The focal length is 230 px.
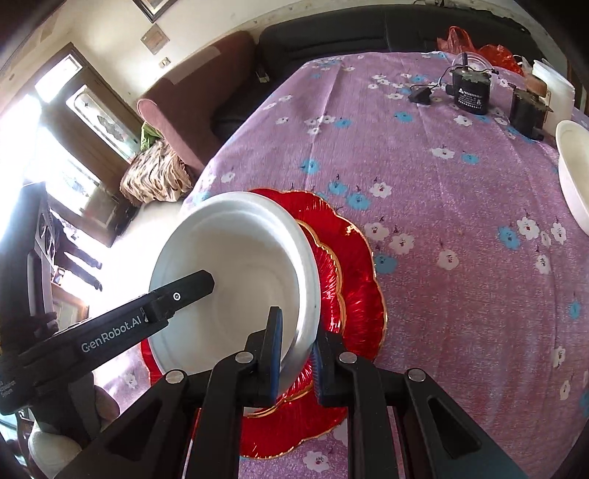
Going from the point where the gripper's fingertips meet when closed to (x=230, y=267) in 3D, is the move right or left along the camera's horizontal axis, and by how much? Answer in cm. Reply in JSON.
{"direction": "left", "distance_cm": 4.7}

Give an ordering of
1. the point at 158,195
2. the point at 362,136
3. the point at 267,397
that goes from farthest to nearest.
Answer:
the point at 158,195 → the point at 362,136 → the point at 267,397

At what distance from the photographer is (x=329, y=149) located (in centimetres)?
24.0

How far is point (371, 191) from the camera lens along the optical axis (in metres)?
0.196

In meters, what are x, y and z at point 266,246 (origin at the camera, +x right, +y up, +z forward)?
(-0.016, 0.005, 0.149)

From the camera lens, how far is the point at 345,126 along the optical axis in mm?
252

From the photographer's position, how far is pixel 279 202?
17.3 centimetres

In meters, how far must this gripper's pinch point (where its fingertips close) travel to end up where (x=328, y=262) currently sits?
0.044

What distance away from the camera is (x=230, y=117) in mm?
1025

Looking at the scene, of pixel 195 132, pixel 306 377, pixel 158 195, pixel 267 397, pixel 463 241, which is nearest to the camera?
pixel 267 397

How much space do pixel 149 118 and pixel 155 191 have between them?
92.8 cm

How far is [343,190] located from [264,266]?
110 millimetres

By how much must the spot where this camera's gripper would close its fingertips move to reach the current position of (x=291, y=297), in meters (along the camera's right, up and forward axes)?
(-0.001, 0.009, 0.015)

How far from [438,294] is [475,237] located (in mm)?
61

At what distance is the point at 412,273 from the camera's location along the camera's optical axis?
152 millimetres

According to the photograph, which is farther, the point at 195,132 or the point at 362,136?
the point at 195,132

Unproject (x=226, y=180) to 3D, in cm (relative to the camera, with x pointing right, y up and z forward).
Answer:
(-8.3, 9.4, 27.1)

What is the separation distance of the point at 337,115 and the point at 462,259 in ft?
0.811

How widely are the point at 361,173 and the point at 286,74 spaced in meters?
1.338

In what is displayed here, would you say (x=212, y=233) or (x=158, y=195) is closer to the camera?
(x=212, y=233)

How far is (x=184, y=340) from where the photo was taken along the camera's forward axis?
0.485 feet

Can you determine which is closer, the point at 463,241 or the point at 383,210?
the point at 463,241

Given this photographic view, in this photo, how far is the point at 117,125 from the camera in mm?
1905

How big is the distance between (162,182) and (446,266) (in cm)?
180.3

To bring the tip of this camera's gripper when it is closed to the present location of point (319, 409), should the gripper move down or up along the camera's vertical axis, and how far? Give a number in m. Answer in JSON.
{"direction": "down", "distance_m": 0.049}

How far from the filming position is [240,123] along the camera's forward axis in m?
1.032

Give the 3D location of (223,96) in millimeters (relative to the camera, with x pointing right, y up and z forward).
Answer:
(-412, 957, 1089)
